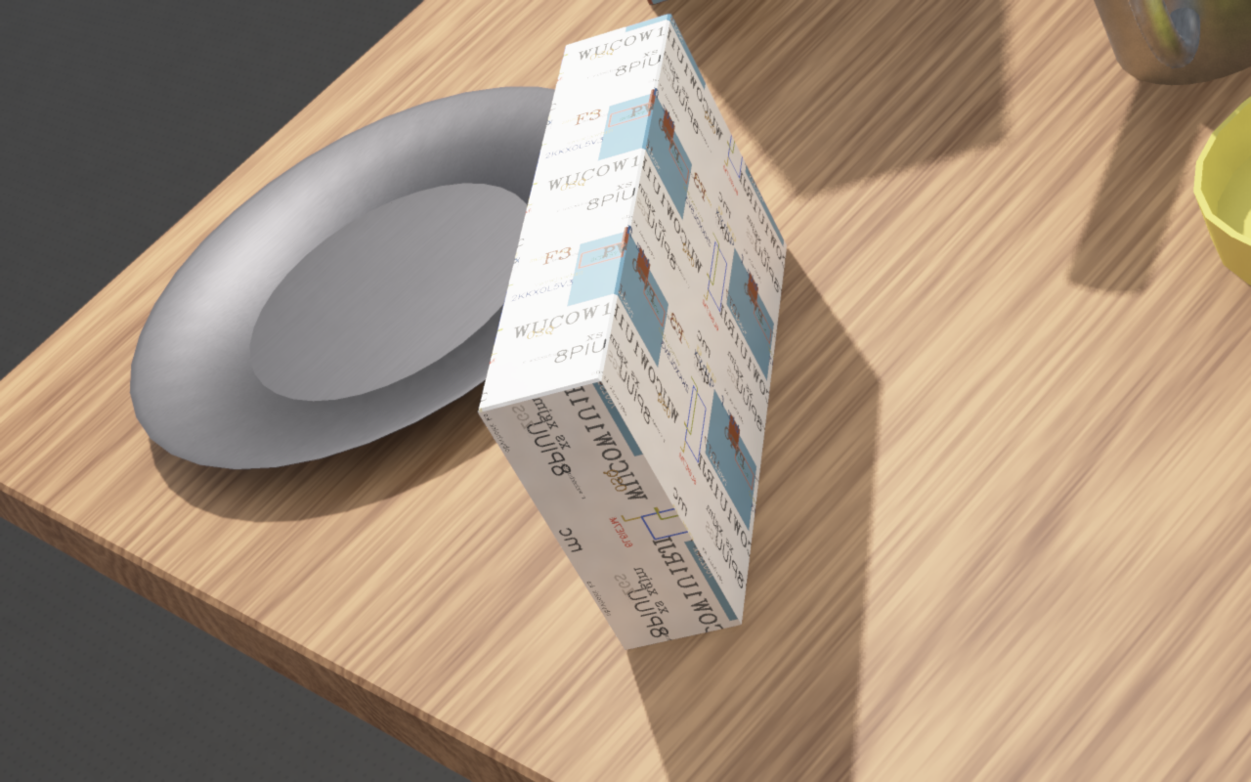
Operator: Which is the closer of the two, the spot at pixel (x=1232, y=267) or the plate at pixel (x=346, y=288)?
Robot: the spot at pixel (x=1232, y=267)
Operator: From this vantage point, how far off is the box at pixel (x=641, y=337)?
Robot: 0.737 m
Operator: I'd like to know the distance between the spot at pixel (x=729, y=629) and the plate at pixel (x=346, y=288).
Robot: 0.276 m
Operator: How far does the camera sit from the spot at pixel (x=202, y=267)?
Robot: 1.014 m
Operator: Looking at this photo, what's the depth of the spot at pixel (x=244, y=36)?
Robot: 2.637 m
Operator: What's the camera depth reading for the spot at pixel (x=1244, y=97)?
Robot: 0.841 m
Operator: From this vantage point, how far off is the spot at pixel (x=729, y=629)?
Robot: 0.759 m
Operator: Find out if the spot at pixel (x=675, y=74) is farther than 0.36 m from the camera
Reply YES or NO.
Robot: YES
